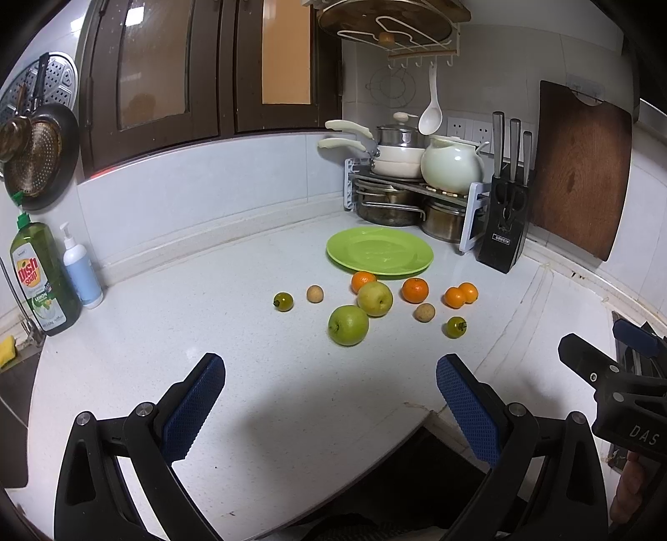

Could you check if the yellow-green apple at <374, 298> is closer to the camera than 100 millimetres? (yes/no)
no
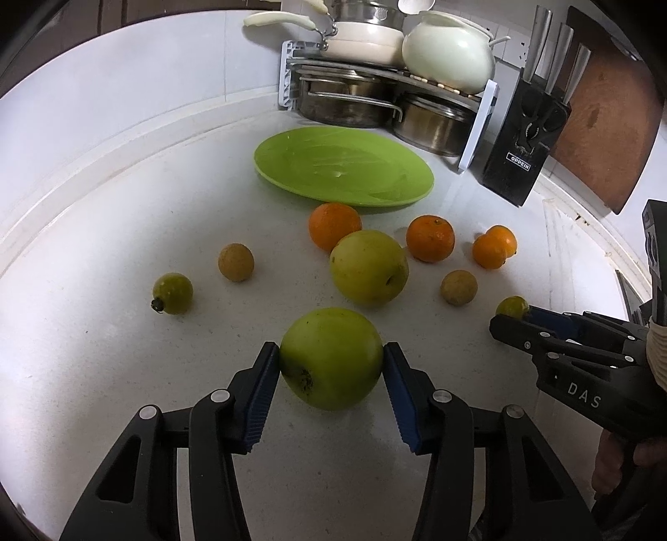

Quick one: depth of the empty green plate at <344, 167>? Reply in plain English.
294 millimetres.
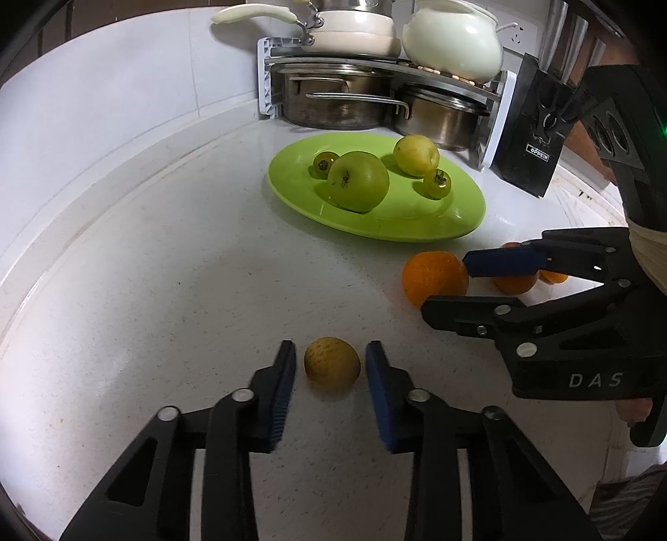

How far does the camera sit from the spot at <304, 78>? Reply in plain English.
Roughly 292 millimetres.
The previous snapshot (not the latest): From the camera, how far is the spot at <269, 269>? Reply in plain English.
Its depth is about 187 millimetres.
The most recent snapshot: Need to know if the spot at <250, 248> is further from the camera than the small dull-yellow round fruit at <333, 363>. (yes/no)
yes
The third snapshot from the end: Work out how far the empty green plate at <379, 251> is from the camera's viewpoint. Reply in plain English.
Somewhere near 533 millimetres.
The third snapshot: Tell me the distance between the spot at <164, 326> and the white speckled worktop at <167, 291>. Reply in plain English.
Roughly 28 millimetres.
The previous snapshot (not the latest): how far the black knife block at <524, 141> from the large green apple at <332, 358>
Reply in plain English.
Looks like 407 millimetres.
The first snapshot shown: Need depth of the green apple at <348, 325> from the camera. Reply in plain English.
I'd estimate 295 millimetres.
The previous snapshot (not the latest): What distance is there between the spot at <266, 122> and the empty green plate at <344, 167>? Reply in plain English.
Looks like 232 millimetres.
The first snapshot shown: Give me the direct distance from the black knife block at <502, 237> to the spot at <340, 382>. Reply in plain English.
It's about 447 millimetres.
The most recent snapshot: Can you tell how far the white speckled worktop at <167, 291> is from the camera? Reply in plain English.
The camera is 154 millimetres from the white speckled worktop at <167, 291>.
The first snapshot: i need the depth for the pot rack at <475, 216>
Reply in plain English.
About 509 millimetres.
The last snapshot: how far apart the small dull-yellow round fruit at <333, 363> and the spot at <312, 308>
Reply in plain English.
Around 49 millimetres, point to point.
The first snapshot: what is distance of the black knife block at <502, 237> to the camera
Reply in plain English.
452 millimetres.
